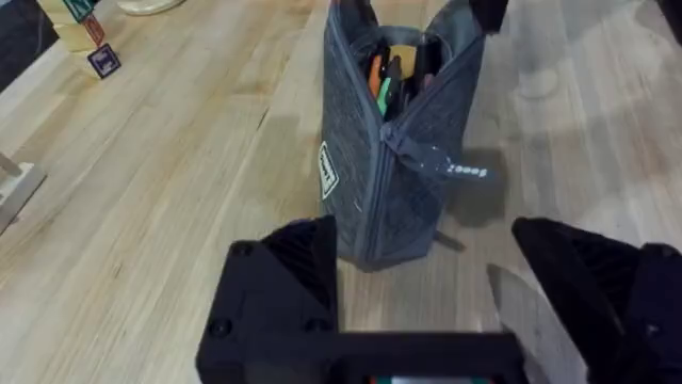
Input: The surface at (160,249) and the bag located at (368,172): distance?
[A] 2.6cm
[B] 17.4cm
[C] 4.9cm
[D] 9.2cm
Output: [B] 17.4cm
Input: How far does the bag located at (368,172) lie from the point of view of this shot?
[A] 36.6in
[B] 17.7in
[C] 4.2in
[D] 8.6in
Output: [D] 8.6in
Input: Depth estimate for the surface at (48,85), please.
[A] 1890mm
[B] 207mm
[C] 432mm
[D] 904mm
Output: [C] 432mm
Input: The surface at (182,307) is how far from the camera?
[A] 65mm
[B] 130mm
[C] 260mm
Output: [C] 260mm
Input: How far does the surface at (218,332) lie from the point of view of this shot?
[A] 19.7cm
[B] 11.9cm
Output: [B] 11.9cm
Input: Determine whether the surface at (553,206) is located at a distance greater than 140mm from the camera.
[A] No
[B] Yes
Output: [B] Yes
